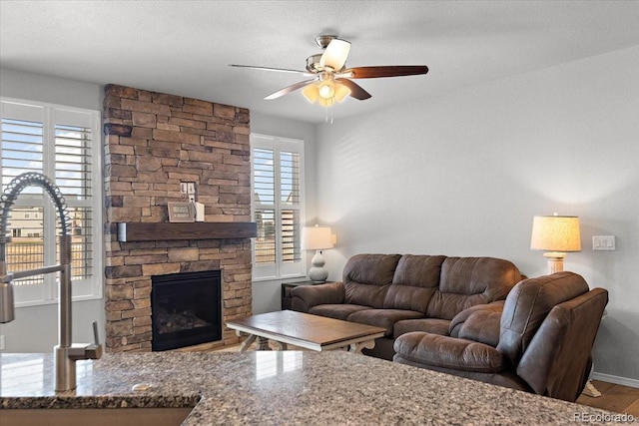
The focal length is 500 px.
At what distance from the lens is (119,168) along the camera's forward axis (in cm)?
461

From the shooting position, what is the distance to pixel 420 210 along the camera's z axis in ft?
17.3

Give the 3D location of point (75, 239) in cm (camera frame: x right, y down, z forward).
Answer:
(-220, 24, 452)

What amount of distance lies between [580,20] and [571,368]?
2.21 m

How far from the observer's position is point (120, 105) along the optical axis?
465 centimetres

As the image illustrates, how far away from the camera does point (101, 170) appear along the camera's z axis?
15.2ft

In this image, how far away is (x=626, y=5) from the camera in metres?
3.08

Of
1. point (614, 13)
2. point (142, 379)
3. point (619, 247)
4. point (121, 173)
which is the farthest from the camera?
point (121, 173)

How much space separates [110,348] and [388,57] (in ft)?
11.5

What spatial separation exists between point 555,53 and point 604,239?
4.93 feet

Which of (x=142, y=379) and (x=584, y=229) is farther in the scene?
(x=584, y=229)

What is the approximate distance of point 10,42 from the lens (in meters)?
3.56

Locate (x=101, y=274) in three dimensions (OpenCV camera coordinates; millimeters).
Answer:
(-1999, 567, 4602)

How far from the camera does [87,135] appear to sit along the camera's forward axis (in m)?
4.60

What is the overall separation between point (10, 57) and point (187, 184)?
185cm

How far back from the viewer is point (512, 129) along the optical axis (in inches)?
178

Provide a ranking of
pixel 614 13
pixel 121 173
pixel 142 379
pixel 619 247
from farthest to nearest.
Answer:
pixel 121 173
pixel 619 247
pixel 614 13
pixel 142 379

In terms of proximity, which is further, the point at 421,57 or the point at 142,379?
the point at 421,57

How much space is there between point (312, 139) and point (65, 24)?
3.57 meters

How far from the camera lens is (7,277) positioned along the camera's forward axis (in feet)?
3.24

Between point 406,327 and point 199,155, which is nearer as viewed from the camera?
point 406,327

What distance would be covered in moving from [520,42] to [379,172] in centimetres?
229

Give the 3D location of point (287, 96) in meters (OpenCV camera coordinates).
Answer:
(-0.33, -1.18, 5.08)
